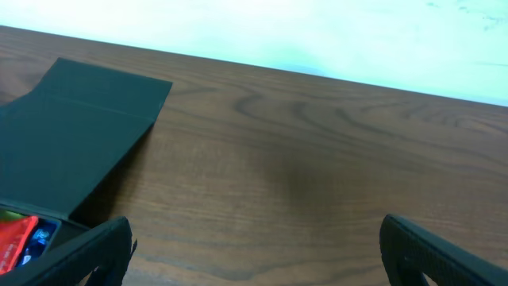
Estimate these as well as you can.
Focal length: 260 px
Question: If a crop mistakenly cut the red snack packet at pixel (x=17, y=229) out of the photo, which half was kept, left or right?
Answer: right

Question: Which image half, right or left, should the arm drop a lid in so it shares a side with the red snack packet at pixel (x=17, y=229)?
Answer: left

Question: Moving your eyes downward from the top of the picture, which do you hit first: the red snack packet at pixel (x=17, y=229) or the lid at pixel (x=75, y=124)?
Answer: the lid

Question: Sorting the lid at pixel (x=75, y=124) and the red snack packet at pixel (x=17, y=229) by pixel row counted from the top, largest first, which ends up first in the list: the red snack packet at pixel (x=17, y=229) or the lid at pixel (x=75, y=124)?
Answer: the red snack packet

